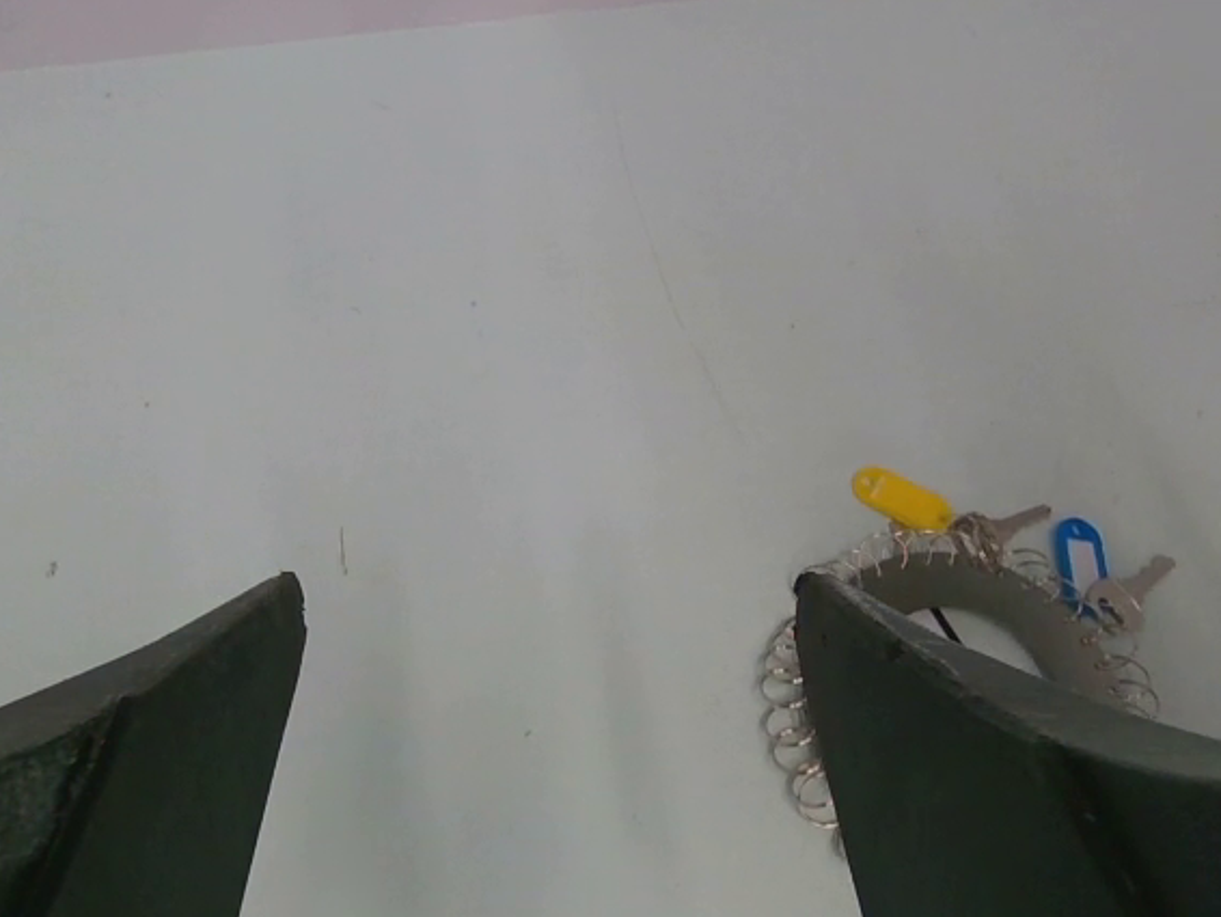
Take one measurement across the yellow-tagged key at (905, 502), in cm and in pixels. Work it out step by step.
True span ~ 4.8 cm
Endpoints: (855, 477), (948, 523)
Span in pixels = sqrt((948 - 855)**2 + (523 - 477)**2) = 104 px
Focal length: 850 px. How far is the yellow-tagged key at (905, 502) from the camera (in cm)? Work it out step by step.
Depth = focal length * true span / span in pixels = 850 * 4.8 / 104 = 39.2 cm
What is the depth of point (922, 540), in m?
0.397
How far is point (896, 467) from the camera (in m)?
0.416
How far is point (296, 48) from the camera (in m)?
0.553
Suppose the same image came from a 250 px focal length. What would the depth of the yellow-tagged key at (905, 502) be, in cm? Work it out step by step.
Depth = focal length * true span / span in pixels = 250 * 4.8 / 104 = 11.5 cm
